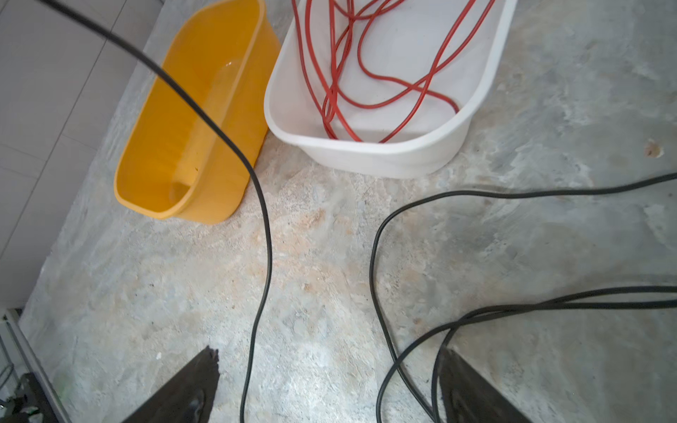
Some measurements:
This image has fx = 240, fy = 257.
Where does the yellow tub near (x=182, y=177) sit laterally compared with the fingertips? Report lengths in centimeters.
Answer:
19.7cm left.
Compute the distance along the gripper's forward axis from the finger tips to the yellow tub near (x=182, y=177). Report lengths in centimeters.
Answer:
26.6cm.
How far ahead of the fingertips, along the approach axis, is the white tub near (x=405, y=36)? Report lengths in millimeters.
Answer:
220mm.
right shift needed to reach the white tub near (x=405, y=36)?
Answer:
Yes.
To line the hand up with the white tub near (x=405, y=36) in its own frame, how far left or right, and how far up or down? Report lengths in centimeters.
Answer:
8.0cm right, 13.9cm up.
